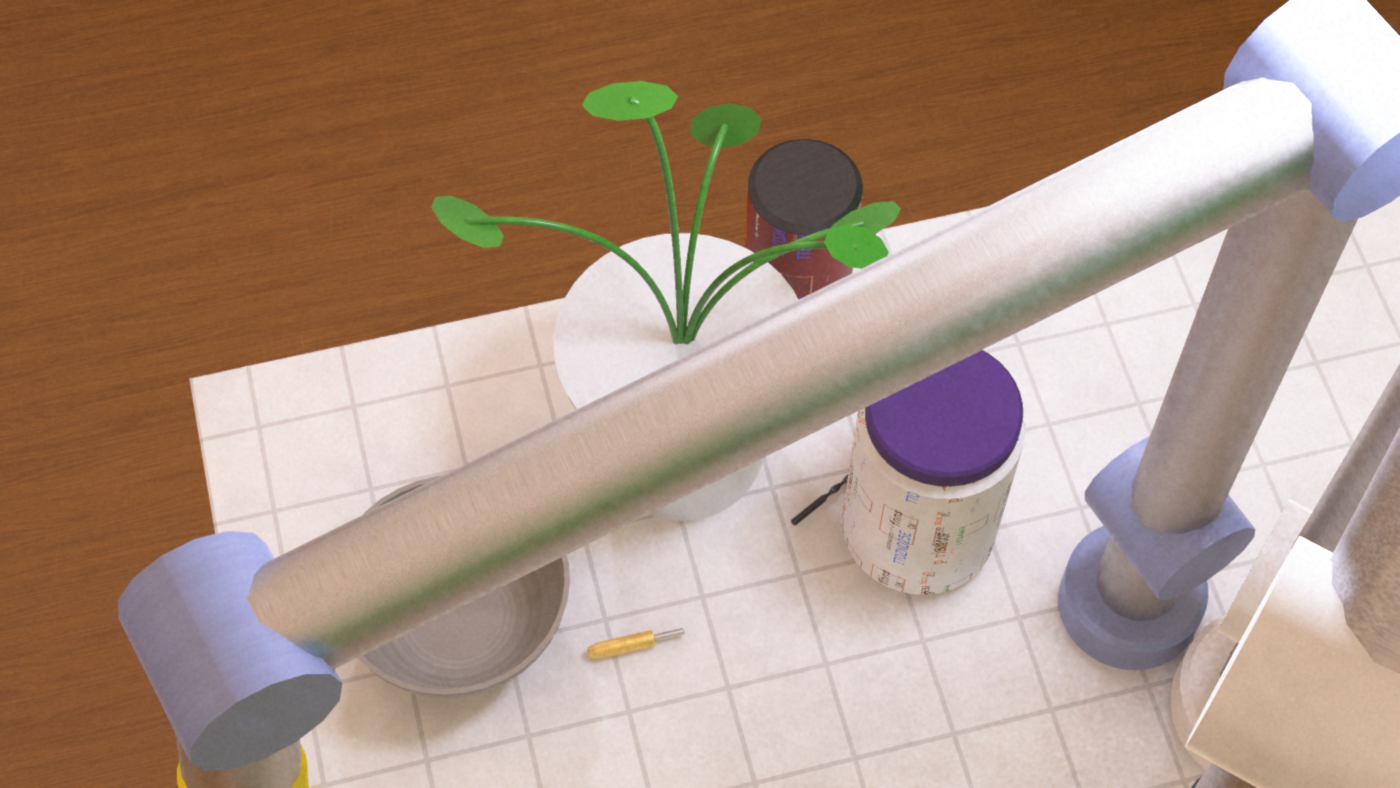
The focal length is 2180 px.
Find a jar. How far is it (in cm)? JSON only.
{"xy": [934, 476], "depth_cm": 112.3}
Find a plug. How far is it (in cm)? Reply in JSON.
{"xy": [629, 643], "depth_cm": 122.6}
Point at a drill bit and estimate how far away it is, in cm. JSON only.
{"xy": [818, 502], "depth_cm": 127.5}
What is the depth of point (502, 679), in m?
1.170
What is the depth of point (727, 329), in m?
1.190
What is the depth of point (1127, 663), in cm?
121.8
